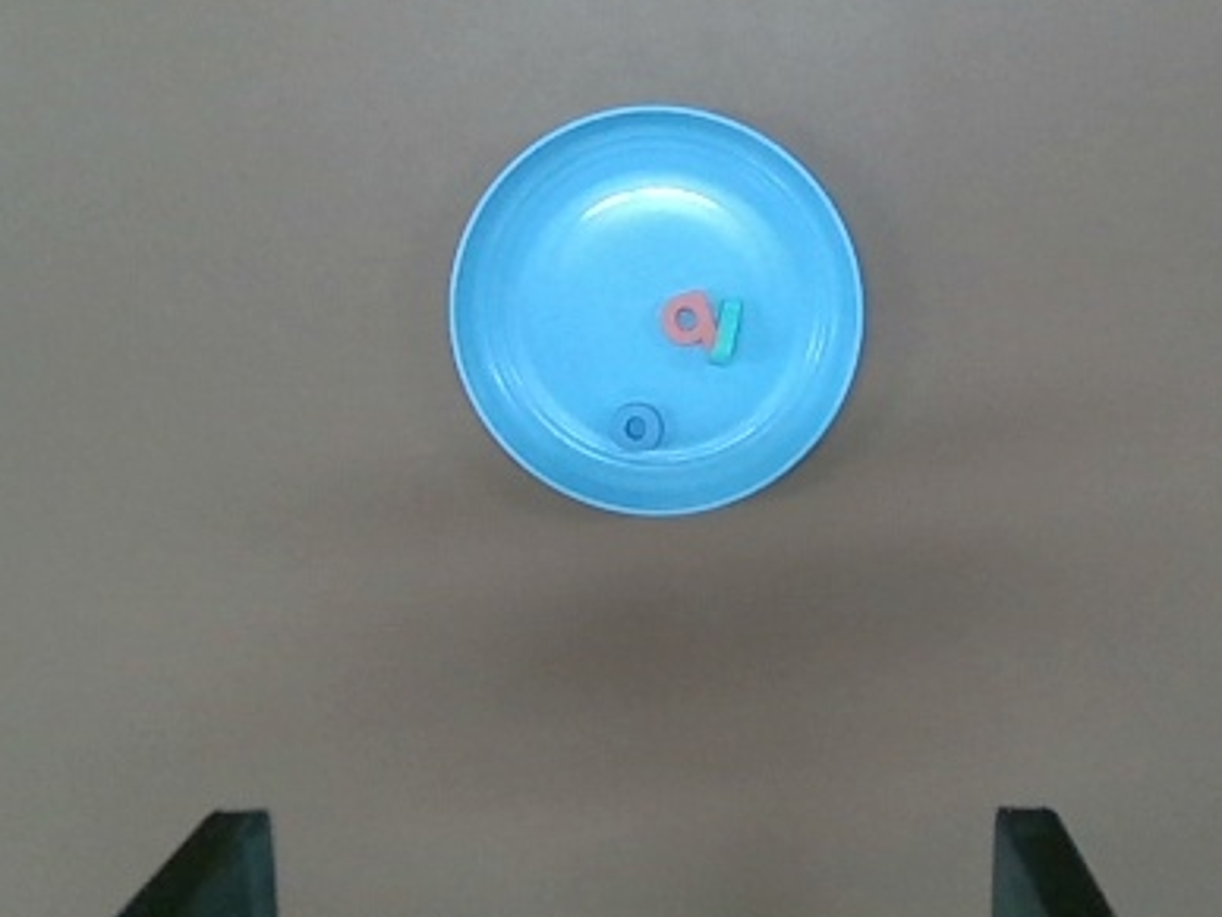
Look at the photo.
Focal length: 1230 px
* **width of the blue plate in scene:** 7.7 in
